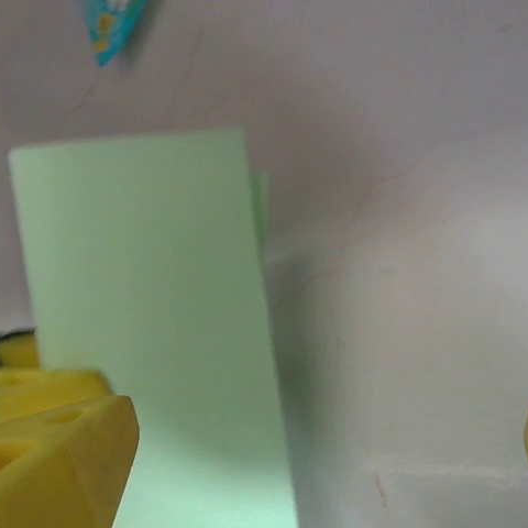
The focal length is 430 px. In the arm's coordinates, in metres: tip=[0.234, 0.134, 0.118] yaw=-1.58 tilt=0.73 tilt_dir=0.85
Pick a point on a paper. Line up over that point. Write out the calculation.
Paper: pixel (152, 330)
Spot straight below the gripper: (473, 341)
Offset right in the picture: about -0.095 m
Offset up in the picture: about 0.007 m
Picture right, in the arm's axes = (cos(yaw), sin(yaw)) = (cos(-1.58), sin(-1.58)) = (-0.009, -1.000)
Picture up, in the arm's axes = (-sin(yaw), cos(yaw)) = (1.000, -0.009)
Move = offset right * picture right + offset up * picture up = -0.095 * (-0.009, -1.000) + 0.007 * (1.000, -0.009) = (0.008, 0.095) m
New position = tip + move = (0.234, 0.134) + (0.008, 0.095) = (0.242, 0.229) m
Distance to move = sqrt(0.008^2 + 0.095^2) = 0.095 m
Already lined up (within 0.02 m)? 0.095 >= 0.02, so no
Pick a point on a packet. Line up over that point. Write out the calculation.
Packet: pixel (113, 23)
Spot straight below the gripper: (473, 341)
Offset right in the picture: about -0.247 m
Offset up in the picture: about 0.200 m
Picture right, in the arm's axes = (cos(yaw), sin(yaw)) = (cos(-1.58), sin(-1.58)) = (-0.009, -1.000)
Picture up, in the arm's axes = (-sin(yaw), cos(yaw)) = (1.000, -0.009)
Move = offset right * picture right + offset up * picture up = -0.247 * (-0.009, -1.000) + 0.200 * (1.000, -0.009) = (0.202, 0.245) m
New position = tip + move = (0.234, 0.134) + (0.202, 0.245) = (0.436, 0.379) m
Distance to move = sqrt(0.202^2 + 0.245^2) = 0.318 m
Already lined up (within 0.02 m)? 0.318 >= 0.02, so no
